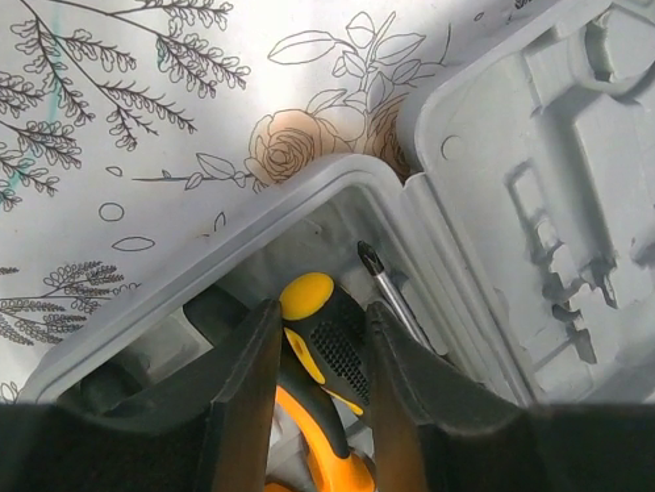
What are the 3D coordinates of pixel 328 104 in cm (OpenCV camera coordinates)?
(0.0, -4.3, 15.5)

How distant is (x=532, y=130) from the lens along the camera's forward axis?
181 mm

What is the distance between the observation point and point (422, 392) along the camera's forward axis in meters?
0.082

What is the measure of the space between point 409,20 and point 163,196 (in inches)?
3.57

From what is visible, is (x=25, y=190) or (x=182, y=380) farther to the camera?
(x=25, y=190)

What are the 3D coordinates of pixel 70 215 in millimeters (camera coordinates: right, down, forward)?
(-70, -8, 140)

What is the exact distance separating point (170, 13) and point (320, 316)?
0.090m

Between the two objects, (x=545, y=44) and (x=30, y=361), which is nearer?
(x=30, y=361)

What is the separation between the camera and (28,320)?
0.478 feet

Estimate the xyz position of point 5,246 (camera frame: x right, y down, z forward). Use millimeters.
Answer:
(-87, 0, 137)

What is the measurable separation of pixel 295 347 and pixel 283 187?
0.157 ft

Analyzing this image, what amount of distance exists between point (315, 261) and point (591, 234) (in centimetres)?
10.9

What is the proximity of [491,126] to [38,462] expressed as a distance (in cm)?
17.1

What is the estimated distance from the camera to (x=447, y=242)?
16.1cm

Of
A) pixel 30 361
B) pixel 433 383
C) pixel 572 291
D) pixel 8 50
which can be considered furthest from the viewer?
pixel 572 291

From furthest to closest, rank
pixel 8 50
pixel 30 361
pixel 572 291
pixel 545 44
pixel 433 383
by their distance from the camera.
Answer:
1. pixel 572 291
2. pixel 545 44
3. pixel 30 361
4. pixel 8 50
5. pixel 433 383

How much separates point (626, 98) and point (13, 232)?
0.205 metres

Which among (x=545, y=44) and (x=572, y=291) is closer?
(x=545, y=44)

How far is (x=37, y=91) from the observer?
128mm

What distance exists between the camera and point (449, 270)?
16.6 centimetres

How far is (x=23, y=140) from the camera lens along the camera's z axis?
0.427 ft

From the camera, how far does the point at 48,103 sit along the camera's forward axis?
0.424 ft

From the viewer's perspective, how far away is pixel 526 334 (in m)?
0.211
